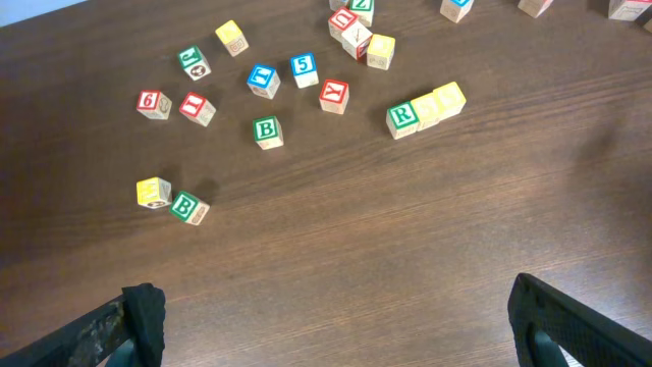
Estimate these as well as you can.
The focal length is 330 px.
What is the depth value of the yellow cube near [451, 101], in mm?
397
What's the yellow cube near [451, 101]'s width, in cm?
3.2
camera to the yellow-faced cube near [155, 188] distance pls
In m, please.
0.416
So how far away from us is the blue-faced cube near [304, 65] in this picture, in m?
0.435
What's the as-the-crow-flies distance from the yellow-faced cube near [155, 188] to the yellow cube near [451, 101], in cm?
38.2
